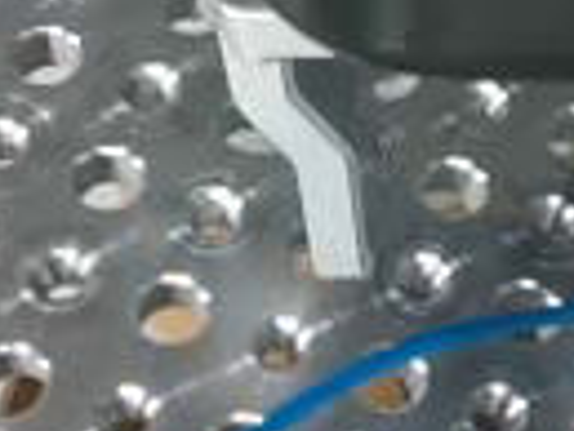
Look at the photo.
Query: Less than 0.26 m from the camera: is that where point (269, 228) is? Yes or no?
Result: Yes
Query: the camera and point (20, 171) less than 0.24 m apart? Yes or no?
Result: Yes
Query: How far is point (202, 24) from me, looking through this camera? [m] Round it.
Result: 0.19 m
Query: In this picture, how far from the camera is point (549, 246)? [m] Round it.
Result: 0.18 m
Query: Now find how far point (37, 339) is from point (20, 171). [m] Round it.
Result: 0.02 m
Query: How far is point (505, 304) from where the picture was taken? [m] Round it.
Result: 0.17 m
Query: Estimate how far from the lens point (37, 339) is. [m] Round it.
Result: 0.17 m
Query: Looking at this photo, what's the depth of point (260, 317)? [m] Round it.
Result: 0.17 m
